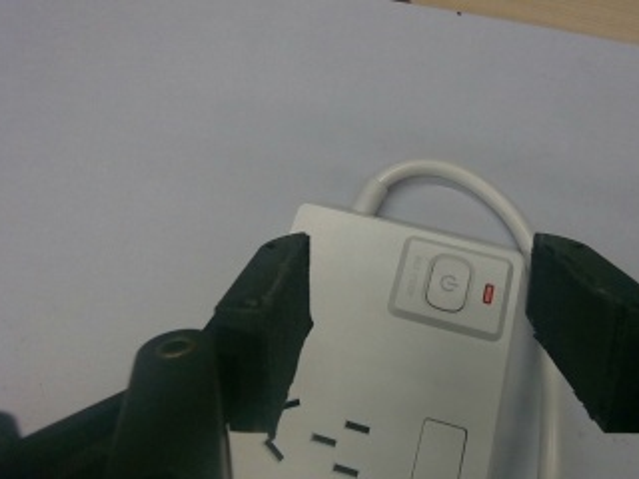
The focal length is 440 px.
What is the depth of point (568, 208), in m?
0.18
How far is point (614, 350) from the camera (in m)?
0.07
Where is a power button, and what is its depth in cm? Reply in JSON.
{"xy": [442, 280], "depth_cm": 14.9}
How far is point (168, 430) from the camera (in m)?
0.05
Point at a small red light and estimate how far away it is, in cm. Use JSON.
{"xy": [488, 294], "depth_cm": 14.7}
